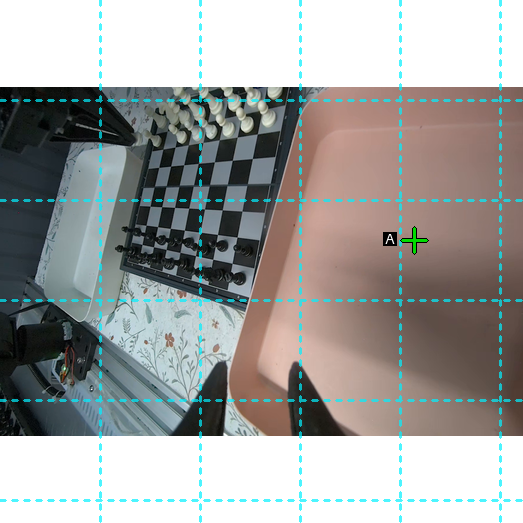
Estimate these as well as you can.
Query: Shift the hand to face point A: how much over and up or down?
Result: Right: 12.7 centimetres and up: 2.9 centimetres.
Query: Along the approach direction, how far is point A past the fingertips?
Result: ~8.5 centimetres.
